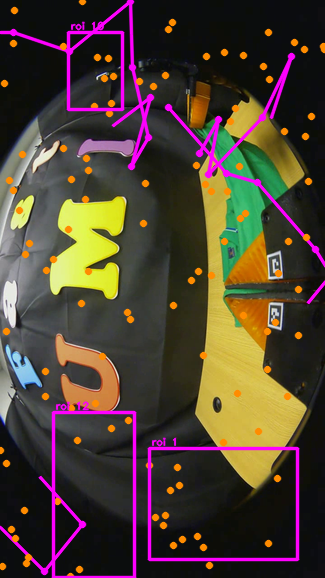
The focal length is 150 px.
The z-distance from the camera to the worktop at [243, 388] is 21.8 centimetres.
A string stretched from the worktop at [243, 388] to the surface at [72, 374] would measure 57.0 centimetres.
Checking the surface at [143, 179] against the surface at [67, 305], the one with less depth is the surface at [67, 305].
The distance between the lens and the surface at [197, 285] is 44.5 centimetres.
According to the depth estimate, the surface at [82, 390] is 32.8 centimetres from the camera.
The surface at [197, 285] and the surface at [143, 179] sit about 44.6 centimetres from each other.
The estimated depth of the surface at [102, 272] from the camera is 37.5 centimetres.
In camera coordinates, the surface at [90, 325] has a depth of 35.9 centimetres.
